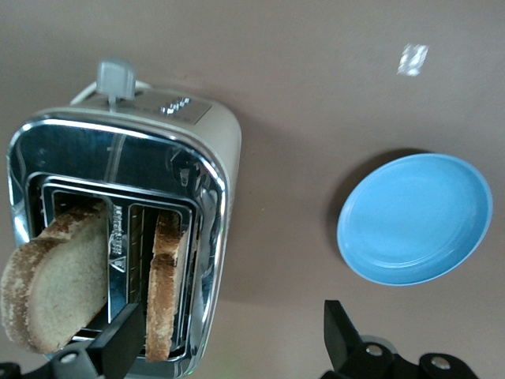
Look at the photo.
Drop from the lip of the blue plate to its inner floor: 1.7 centimetres
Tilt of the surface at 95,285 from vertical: 13°
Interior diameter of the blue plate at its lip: 18.9 centimetres
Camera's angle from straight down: 24°
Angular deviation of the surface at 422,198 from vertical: 87°
